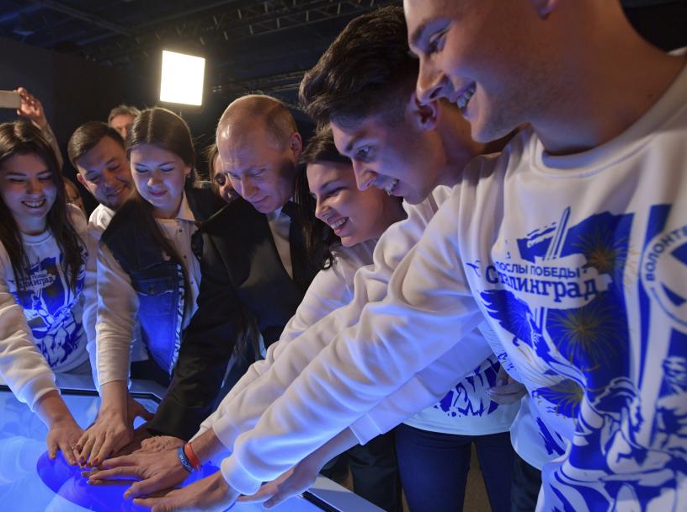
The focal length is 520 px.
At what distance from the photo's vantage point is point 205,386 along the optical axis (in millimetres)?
1385

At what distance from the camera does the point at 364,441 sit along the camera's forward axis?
979 mm

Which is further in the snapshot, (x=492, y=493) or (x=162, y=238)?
(x=162, y=238)

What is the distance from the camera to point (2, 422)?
1280mm

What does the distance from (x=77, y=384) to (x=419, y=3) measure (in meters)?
1.53

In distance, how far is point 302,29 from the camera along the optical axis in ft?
23.0

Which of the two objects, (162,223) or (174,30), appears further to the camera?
(174,30)

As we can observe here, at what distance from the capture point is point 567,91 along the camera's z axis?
0.52m

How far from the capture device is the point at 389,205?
1220 millimetres

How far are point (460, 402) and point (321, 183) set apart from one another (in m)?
0.56

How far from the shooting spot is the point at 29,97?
239 centimetres

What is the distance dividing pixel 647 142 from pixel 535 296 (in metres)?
0.20

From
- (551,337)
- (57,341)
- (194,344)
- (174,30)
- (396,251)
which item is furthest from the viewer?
(174,30)

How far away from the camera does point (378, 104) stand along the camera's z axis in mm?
941

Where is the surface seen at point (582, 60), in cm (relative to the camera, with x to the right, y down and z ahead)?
(24, -20, 51)

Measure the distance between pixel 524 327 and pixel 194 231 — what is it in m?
1.25

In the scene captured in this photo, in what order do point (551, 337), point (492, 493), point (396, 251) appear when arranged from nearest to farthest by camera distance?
point (551, 337) → point (396, 251) → point (492, 493)

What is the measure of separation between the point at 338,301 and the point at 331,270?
0.26 ft

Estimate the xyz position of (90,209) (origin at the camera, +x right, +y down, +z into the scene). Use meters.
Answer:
(-1.65, -0.31, 3.39)

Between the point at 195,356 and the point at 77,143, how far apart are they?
1.06 metres

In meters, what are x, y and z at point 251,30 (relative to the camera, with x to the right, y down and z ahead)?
(-1.21, -2.96, 6.74)

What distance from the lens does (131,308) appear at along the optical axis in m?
1.57

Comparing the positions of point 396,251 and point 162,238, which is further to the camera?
point 162,238
